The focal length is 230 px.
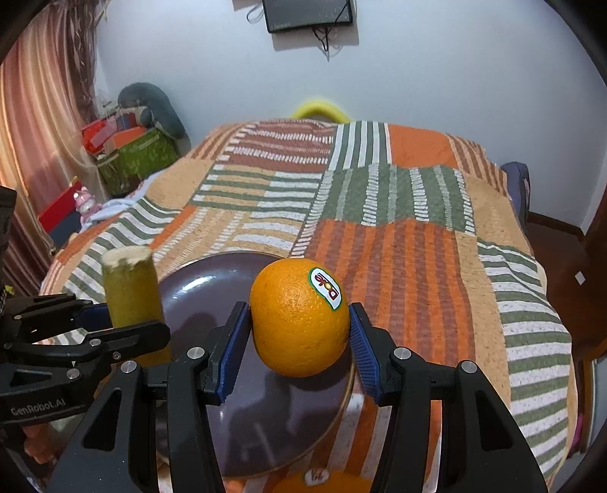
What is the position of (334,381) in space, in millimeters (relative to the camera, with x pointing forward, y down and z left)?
(136, 85, -25)

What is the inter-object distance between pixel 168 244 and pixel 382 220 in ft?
0.871

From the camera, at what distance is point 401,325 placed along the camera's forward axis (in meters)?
0.166

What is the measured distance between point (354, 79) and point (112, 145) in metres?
1.347

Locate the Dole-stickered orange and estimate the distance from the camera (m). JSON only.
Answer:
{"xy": [299, 322], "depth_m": 0.095}

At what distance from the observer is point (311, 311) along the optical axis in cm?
9.6

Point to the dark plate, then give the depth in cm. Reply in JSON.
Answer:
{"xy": [197, 280], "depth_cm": 20.8}

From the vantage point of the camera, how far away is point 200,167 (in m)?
0.386

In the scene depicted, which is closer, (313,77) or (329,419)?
(329,419)

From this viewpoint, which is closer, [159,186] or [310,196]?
[310,196]

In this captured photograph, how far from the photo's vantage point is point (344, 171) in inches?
13.26

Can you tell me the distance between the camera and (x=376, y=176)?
300 mm

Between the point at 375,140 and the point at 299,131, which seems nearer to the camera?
the point at 375,140

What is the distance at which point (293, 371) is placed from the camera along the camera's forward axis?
0.099 m

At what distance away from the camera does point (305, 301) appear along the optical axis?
0.323 ft

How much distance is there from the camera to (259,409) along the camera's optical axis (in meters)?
0.131

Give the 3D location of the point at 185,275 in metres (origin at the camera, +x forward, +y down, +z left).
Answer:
(0.208, 0.023, 0.106)

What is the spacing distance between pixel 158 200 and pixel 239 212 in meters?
0.163

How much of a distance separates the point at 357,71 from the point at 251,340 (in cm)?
115.7
